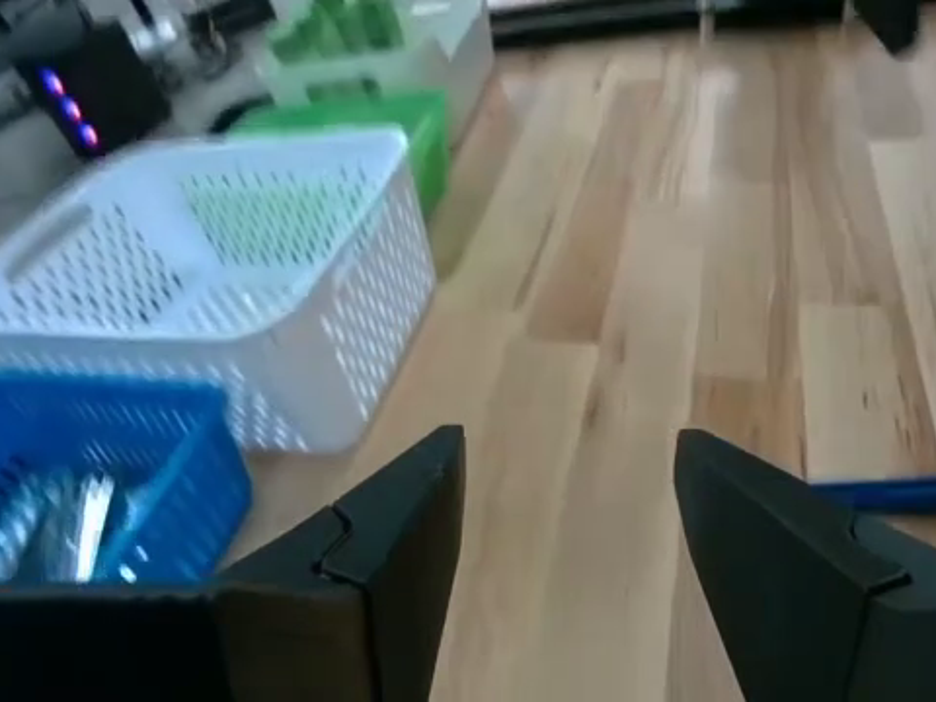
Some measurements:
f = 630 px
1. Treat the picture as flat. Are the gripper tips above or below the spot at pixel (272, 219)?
Below.
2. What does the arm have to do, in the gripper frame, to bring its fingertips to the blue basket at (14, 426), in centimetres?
Left 24.8 centimeters, then down 7.7 centimeters, then forward 17.0 centimeters.
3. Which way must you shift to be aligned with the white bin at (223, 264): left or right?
Left.
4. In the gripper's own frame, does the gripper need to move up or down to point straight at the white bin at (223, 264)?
Down.
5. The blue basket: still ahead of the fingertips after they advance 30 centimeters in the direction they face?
No.
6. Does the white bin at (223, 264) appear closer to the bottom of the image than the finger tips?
No.
